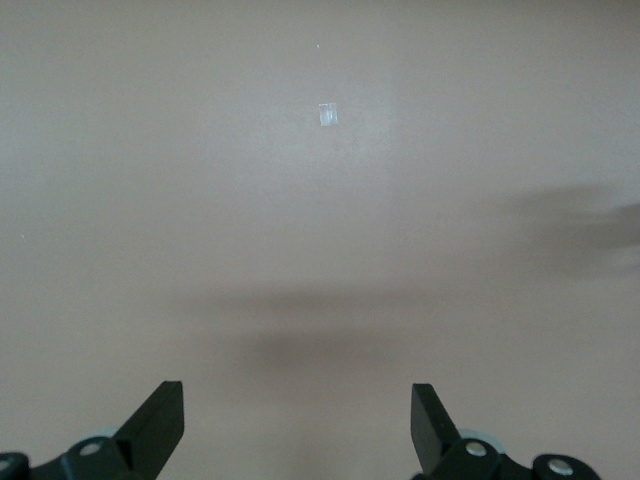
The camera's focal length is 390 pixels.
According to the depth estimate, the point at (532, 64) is 52.7 cm from the camera.
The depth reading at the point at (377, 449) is 61.2 cm.
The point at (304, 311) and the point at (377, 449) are 25.6 cm apart.
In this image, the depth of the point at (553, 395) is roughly 60.0 cm.
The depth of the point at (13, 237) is 55.8 cm.
